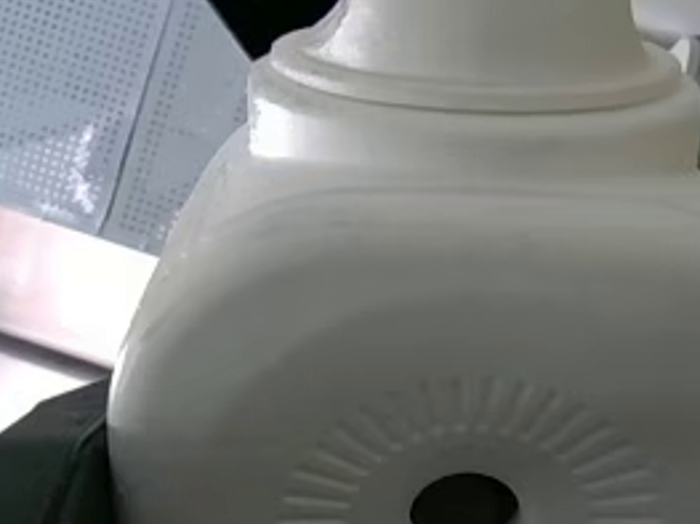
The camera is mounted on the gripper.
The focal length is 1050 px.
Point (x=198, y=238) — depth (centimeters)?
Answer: around 7.9 centimeters
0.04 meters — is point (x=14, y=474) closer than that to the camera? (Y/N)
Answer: N
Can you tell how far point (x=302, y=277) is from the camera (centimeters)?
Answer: around 7.4 centimeters
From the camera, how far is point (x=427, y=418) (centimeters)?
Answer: around 7.7 centimeters
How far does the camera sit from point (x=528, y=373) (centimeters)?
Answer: around 7.5 centimeters
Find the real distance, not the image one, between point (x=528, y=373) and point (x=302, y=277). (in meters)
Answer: around 0.018 meters
